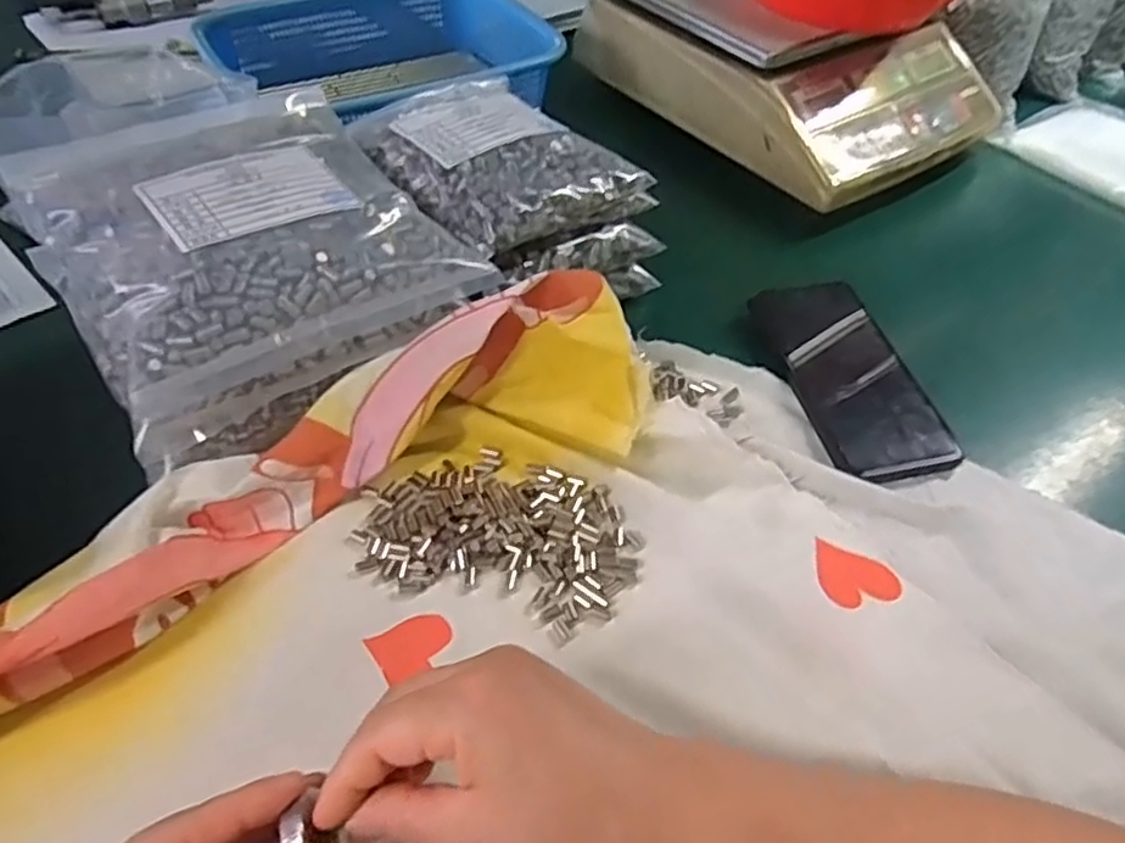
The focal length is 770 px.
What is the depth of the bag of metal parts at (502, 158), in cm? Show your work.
Edges: (350, 127), (654, 185)
Actual size ≈ 20.6 cm
Size in pixels = √((654 − 350)² + (185 − 127)²) = 309 px
Distance = focal length × actual size ÷ size in pixels = 770 × 20.6 ÷ 309 = 51.3 cm
